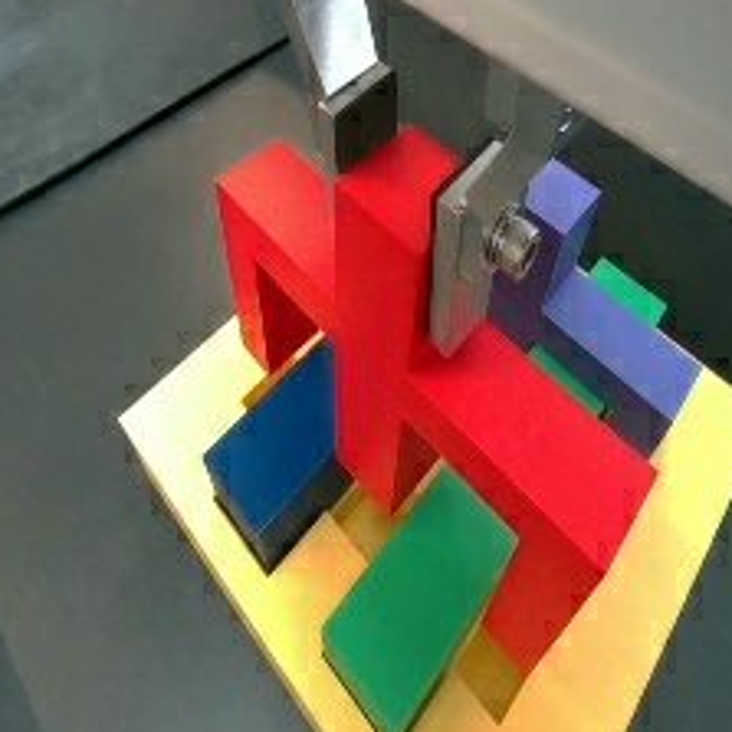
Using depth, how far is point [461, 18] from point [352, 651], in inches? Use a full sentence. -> Point [461, 18] and point [352, 651] are 6.0 inches apart.
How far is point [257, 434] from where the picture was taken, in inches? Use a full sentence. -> The camera is separated from point [257, 434] by 8.5 inches.
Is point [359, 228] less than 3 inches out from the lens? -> nope
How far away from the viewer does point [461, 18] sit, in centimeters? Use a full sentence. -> The range from the camera to point [461, 18] is 7.6 centimeters.
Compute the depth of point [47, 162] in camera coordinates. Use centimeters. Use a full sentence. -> The distance from the camera to point [47, 162] is 40.3 centimeters.
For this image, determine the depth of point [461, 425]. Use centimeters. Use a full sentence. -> Point [461, 425] has a depth from the camera of 13.9 centimeters.
